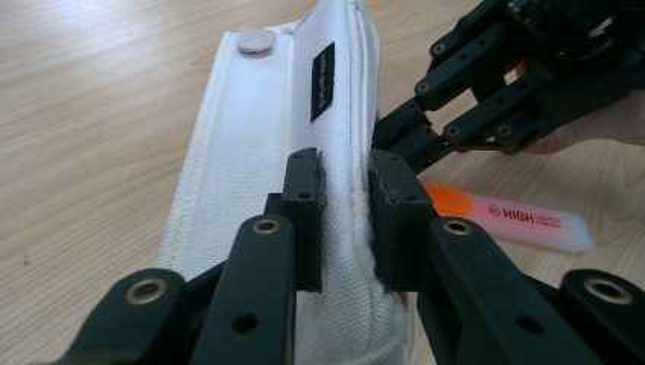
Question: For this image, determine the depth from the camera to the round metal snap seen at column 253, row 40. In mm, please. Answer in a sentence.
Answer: The round metal snap seen at column 253, row 40 is at a depth of 234 mm.

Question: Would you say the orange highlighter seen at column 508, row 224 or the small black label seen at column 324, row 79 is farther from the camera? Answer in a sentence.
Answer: In this photo, of the orange highlighter seen at column 508, row 224 and the small black label seen at column 324, row 79, the more distant one is the orange highlighter.

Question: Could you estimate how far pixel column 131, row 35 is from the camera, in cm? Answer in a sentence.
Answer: In this image, the depth of pixel column 131, row 35 is roughly 25.1 cm.

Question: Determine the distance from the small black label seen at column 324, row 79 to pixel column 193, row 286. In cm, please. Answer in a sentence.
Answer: The Euclidean distance from the small black label seen at column 324, row 79 to pixel column 193, row 286 measures 11.6 cm.

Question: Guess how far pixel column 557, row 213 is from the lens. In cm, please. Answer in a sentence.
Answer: Pixel column 557, row 213 appears at a camera distance of 20.7 cm.

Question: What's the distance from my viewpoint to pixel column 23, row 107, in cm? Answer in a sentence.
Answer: From the lens, pixel column 23, row 107 is about 20.2 cm away.

